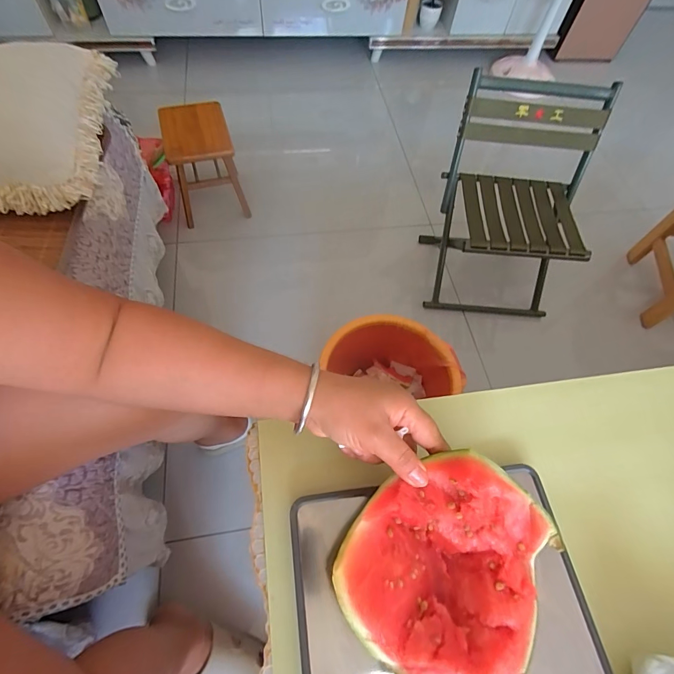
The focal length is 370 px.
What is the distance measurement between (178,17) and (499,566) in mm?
1917

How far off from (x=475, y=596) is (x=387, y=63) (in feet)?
6.82

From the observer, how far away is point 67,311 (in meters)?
0.28

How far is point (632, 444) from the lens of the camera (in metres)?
0.40

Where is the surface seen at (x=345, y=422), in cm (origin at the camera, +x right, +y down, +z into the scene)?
(0.6, 6.7, 29.1)

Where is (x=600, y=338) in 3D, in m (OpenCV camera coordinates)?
(0.940, 0.005, 1.335)

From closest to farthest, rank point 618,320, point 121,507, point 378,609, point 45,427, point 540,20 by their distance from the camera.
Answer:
point 378,609 < point 45,427 < point 121,507 < point 618,320 < point 540,20

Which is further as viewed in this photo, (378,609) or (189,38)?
(189,38)

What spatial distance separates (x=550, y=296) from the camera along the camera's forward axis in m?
1.47

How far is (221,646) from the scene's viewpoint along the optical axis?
0.65 metres

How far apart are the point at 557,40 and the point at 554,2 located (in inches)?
9.28

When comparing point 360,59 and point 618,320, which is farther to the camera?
point 360,59

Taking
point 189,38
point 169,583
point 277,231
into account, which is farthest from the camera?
point 189,38

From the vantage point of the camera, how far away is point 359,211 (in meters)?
1.25

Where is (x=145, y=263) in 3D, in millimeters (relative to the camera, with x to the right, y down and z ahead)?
(-403, -154, 787)

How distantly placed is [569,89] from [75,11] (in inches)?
65.75

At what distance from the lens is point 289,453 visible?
1.260ft

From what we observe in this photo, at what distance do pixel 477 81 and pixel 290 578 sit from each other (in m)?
1.00

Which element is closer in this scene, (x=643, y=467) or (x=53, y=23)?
(x=643, y=467)

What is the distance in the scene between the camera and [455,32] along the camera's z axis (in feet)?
5.63

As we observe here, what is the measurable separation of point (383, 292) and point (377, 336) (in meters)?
0.58

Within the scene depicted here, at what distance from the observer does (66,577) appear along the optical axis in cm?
44.6

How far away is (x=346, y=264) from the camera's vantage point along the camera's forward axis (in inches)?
49.61
